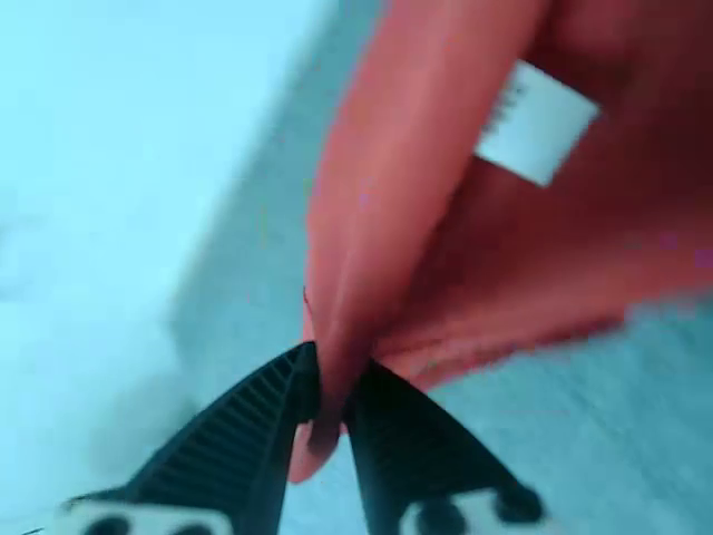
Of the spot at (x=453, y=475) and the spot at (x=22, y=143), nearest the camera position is the spot at (x=453, y=475).
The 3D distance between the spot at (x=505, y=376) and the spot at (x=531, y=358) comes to 2.4 centimetres.
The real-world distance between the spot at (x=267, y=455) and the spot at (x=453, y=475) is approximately 3.4 centimetres.
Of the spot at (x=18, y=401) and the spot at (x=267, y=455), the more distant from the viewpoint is the spot at (x=18, y=401).
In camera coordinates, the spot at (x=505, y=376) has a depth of 33.9 centimetres.
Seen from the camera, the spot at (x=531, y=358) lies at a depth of 32.5 centimetres.
